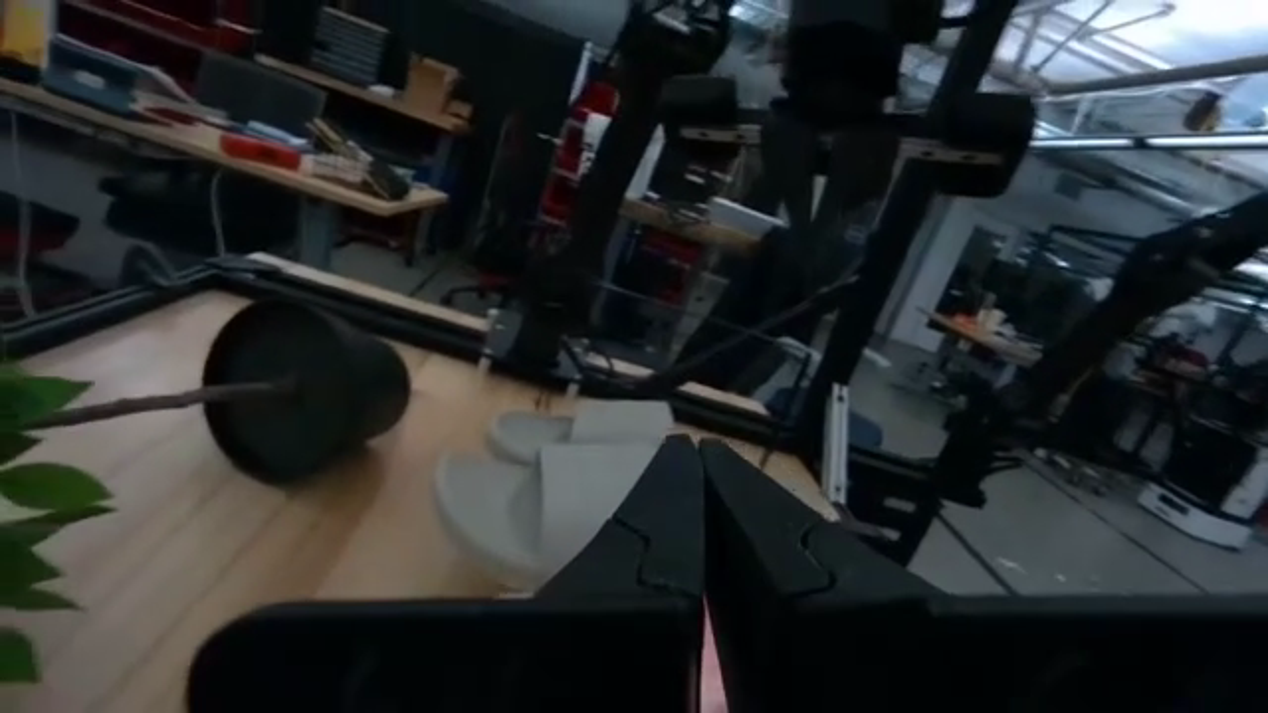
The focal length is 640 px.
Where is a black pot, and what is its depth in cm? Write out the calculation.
Location: (284, 434)
Opposite edges: (213, 433), (369, 336)
Size in pixels = √((369 - 213)² + (433 - 336)²) = 184 px
Real size ≈ 12.4 cm
Distance = focal length · real size / size in pixels = 640 · 12.4 / 184 = 43.1 cm
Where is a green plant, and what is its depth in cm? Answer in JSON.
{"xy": [60, 496], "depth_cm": 24.5}
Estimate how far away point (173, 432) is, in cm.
45.1
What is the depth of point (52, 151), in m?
2.866
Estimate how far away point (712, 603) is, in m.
0.086
